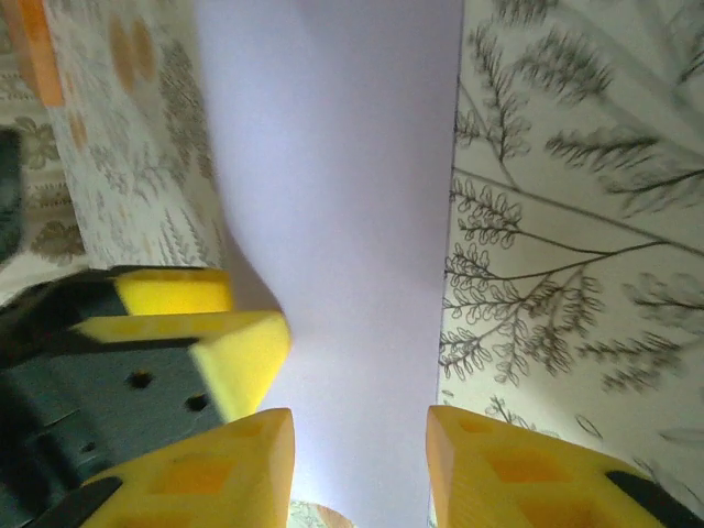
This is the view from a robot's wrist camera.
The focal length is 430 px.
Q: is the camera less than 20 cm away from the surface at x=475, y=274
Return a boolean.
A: True
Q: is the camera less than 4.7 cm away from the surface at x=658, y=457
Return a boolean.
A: False
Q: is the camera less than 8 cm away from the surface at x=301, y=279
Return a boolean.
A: False
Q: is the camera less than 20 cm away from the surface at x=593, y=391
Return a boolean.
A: True
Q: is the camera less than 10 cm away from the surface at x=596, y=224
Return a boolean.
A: True
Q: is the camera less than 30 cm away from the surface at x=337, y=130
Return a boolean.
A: True
